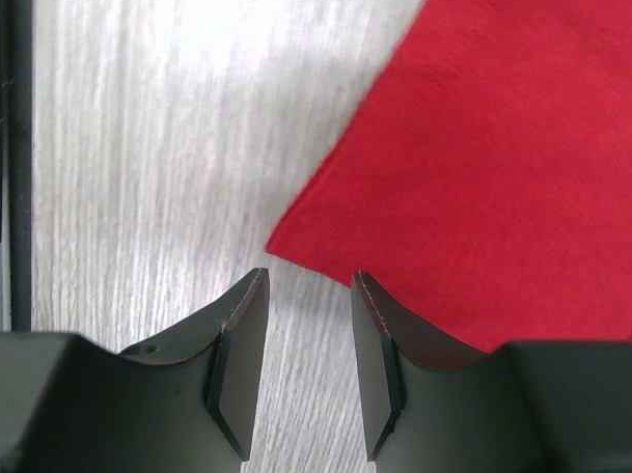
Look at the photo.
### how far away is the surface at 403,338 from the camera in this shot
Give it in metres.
0.085 meters

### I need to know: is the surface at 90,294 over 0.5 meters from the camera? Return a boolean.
false

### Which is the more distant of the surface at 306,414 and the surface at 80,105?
the surface at 306,414

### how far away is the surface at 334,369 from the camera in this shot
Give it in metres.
0.200 meters

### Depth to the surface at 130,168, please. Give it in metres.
0.167 meters

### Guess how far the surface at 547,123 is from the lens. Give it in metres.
0.160 meters

